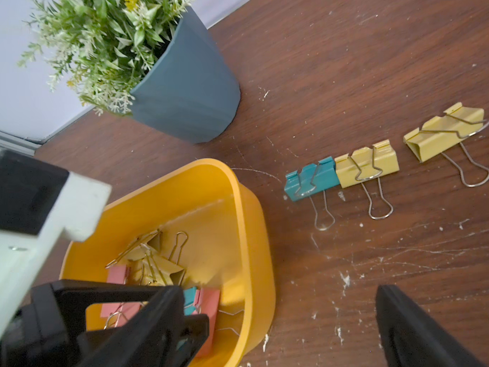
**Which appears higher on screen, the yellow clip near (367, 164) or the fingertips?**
the yellow clip near (367, 164)

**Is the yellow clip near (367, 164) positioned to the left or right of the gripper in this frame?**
right

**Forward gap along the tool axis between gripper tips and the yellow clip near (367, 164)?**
124 mm

